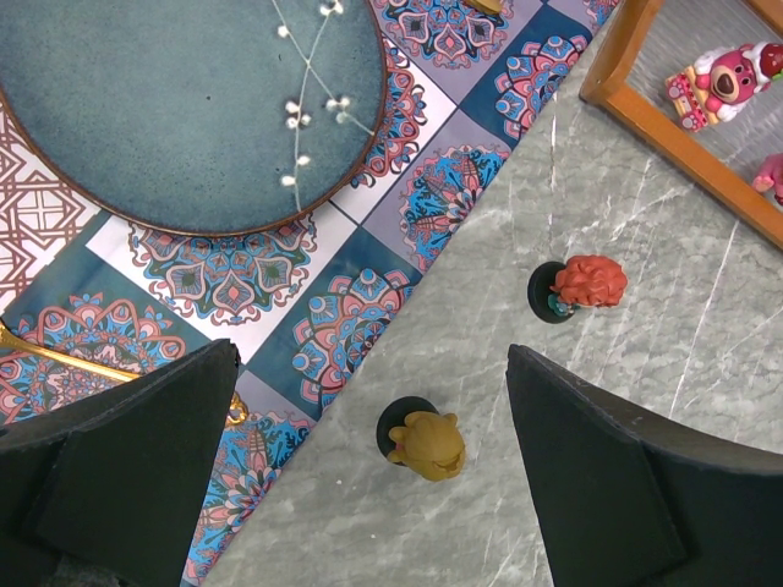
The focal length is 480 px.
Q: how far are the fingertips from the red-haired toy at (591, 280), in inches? 8.5
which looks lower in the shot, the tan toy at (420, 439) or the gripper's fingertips the tan toy at (420, 439)
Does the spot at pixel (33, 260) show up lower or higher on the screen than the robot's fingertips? higher
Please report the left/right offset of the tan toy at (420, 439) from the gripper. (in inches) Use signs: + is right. 0.9
